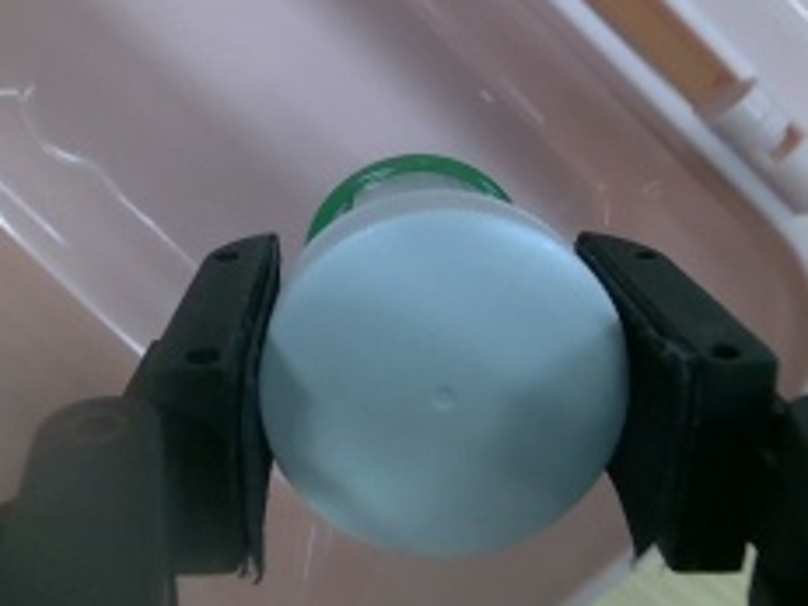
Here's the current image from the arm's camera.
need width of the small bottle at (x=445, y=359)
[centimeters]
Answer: To fit around the small bottle at (x=445, y=359), the fingers should spread 4.0cm.
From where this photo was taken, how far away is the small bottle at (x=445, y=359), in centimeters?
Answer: From where the picture was taken, the small bottle at (x=445, y=359) is about 8.2cm away.
